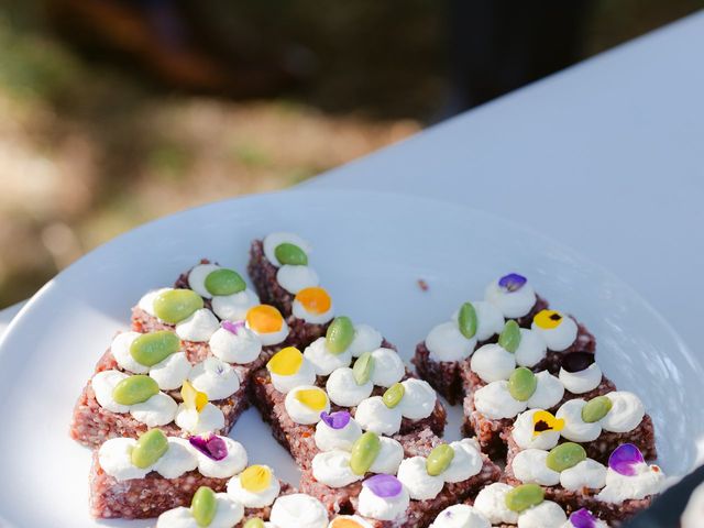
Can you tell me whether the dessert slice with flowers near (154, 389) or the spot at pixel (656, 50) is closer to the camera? the dessert slice with flowers near (154, 389)
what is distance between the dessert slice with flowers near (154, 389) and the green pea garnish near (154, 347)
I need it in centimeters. ~1.6 centimetres
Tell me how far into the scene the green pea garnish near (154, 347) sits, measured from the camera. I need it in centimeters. ~56.4 centimetres
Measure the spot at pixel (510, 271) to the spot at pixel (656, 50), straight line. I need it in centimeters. ~15.7 centimetres
